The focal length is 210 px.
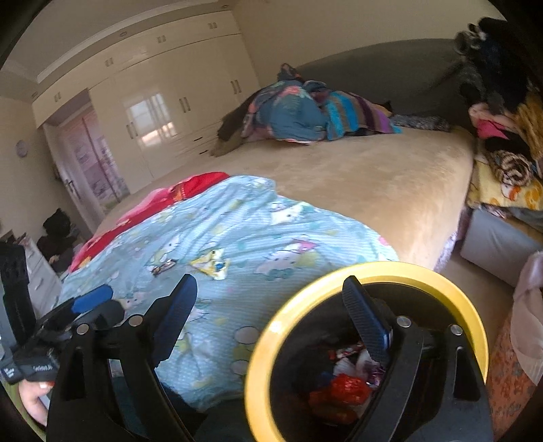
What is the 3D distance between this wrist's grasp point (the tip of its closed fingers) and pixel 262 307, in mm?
178

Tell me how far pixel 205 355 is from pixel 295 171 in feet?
2.21

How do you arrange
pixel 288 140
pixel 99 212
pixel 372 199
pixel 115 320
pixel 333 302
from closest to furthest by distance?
pixel 115 320 < pixel 333 302 < pixel 372 199 < pixel 288 140 < pixel 99 212

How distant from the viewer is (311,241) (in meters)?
0.36

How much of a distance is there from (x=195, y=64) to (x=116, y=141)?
1.53 meters

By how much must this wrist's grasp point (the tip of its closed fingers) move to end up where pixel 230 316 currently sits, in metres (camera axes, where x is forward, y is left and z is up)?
(0.151, 0.060, -0.100)

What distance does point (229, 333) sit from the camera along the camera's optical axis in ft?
0.85

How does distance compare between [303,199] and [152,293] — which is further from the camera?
[303,199]

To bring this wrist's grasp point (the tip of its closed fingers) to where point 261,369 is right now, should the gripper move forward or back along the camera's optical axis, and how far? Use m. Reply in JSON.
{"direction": "forward", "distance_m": 0.042}

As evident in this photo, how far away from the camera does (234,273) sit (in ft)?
1.23

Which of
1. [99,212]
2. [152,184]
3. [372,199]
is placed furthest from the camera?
[99,212]

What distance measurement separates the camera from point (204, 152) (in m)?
2.77

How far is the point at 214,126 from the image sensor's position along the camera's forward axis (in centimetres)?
269.1

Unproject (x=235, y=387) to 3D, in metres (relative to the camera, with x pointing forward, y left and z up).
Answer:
(0.219, 0.048, -0.226)

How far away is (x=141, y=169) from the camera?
239.1 cm

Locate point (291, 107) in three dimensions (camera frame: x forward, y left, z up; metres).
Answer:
(0.971, -0.113, 0.604)

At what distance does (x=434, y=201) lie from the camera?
1.350 ft

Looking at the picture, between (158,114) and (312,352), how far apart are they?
3017 millimetres

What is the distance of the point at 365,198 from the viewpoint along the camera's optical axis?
1.538ft

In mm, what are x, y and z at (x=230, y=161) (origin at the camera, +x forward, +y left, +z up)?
(1290, 253, 397)

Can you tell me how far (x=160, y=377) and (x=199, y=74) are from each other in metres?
3.21

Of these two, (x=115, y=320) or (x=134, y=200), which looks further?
(x=134, y=200)

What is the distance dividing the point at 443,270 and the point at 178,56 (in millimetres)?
3497

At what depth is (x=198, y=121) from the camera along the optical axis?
100.49 inches

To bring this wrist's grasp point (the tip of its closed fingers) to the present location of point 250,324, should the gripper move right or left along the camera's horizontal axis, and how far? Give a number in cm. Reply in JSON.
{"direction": "left", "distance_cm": 2.9}

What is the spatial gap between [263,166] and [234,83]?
8.068 ft

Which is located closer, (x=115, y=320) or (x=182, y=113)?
(x=115, y=320)
